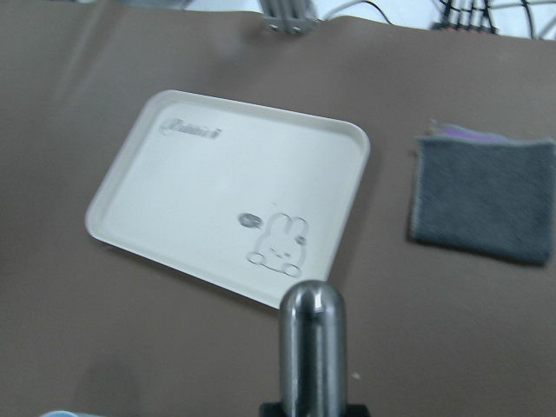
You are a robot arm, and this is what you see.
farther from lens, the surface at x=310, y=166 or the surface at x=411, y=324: the surface at x=310, y=166
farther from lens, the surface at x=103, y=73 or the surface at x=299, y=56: the surface at x=103, y=73
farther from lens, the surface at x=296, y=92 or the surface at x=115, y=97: the surface at x=115, y=97
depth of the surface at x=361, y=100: 47.7 centimeters
